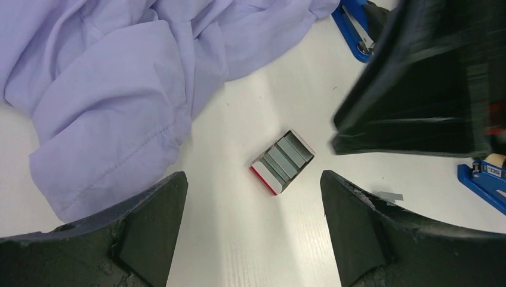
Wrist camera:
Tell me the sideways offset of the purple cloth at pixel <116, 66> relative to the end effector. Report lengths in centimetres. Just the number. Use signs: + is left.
8.8

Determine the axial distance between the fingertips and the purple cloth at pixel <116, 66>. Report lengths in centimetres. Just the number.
6.4

